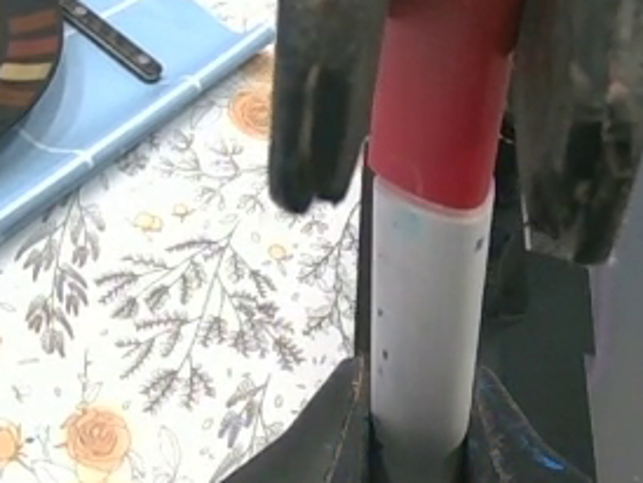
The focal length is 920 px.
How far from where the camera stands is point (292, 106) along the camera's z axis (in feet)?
0.184

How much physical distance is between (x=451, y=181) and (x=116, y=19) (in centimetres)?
48.1

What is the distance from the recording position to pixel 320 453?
0.327ft

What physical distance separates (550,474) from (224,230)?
409mm

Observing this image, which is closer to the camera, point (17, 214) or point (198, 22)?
point (17, 214)

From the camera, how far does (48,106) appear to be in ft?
1.636

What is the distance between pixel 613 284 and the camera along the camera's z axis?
568 mm

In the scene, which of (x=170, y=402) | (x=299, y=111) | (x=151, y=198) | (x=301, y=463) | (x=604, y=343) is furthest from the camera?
(x=604, y=343)

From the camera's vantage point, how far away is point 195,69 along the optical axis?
1.779 feet

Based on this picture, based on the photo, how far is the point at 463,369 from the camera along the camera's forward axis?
0.383 feet

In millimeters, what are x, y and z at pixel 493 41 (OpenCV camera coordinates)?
(16, -19, 85)

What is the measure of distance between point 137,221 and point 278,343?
0.095 metres

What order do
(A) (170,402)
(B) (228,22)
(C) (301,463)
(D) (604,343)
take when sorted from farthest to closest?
(B) (228,22) > (D) (604,343) > (A) (170,402) > (C) (301,463)

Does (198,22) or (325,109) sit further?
(198,22)

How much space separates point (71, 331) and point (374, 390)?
1.102ft

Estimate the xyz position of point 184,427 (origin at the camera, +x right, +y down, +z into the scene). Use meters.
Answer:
(-0.061, 0.084, 0.423)

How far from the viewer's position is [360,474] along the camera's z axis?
10.0 cm

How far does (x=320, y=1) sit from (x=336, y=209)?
18.76 inches

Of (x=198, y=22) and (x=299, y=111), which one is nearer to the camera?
(x=299, y=111)

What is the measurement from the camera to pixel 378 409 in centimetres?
12.1

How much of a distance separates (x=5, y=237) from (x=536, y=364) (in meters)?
0.282

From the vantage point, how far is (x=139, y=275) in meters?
0.462

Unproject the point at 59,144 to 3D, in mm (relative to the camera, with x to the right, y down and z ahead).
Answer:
(-131, -49, 485)
